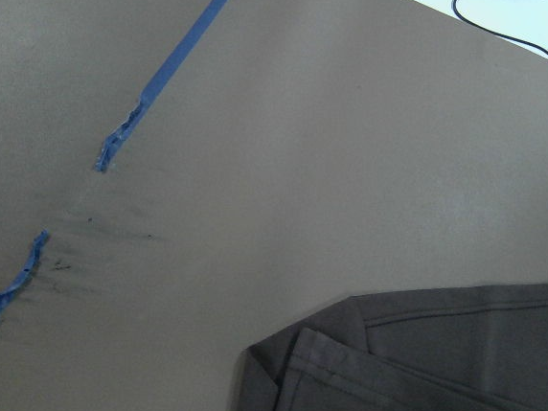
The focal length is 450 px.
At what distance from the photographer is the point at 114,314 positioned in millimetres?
225

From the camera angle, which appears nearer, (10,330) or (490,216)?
(10,330)

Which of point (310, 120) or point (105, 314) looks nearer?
point (105, 314)

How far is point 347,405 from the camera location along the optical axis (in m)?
0.22

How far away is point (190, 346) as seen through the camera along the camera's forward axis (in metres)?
0.22

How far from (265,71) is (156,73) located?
0.241 feet

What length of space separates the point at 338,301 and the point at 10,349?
0.538 feet

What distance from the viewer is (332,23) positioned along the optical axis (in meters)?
0.35

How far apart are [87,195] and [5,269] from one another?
5.5cm

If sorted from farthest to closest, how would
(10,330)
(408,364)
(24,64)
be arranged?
(24,64) → (408,364) → (10,330)

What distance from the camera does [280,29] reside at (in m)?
0.33

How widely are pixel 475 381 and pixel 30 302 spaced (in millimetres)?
234

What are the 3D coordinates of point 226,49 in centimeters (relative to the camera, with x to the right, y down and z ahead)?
(-3.3, -11.0, 31.6)

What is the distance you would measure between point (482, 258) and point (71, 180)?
248 mm

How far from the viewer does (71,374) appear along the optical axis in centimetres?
21.0

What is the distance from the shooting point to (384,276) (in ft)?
0.84

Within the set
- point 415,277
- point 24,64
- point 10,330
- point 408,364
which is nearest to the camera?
point 10,330

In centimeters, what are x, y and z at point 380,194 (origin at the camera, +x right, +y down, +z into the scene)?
(6.8, -0.7, 28.2)

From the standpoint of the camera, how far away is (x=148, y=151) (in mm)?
270

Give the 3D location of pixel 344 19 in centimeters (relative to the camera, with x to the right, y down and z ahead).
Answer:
(5.5, -14.6, 35.0)

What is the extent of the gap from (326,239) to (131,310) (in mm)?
114

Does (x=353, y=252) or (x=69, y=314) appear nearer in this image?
(x=69, y=314)

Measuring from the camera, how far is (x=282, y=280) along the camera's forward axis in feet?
0.81
